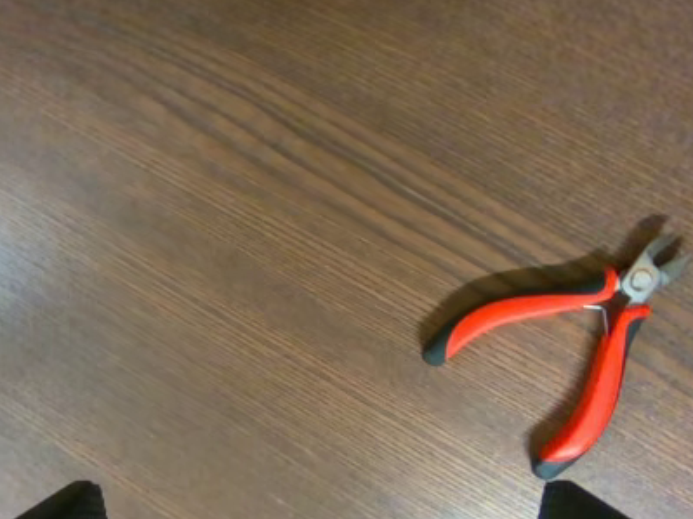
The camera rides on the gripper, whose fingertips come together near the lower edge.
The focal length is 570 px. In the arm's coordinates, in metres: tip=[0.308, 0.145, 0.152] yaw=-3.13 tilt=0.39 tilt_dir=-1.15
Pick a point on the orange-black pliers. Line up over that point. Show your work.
Orange-black pliers: pixel (645, 278)
Spot straight below the gripper: (375, 356)
Offset right in the picture ≈ 0.107 m
Offset up in the picture ≈ 0.037 m
Picture right, in the arm's axes = (cos(yaw), sin(yaw)) = (cos(-3.13), sin(-3.13)) = (-1.000, -0.012)
Picture up, in the arm's axes = (-sin(yaw), cos(yaw)) = (0.012, -1.000)
Move = offset right * picture right + offset up * picture up = 0.107 * (-1.000, -0.012) + 0.037 * (0.012, -1.000) = (-0.107, -0.038) m
Target = tip + move = (0.308, 0.145) + (-0.107, -0.038) = (0.201, 0.107) m
Length of the move = sqrt((-0.107)^2 + (-0.038)^2) = 0.114 m
Lined up to begin with (within 0.02 m)? 0.114 >= 0.02, so no
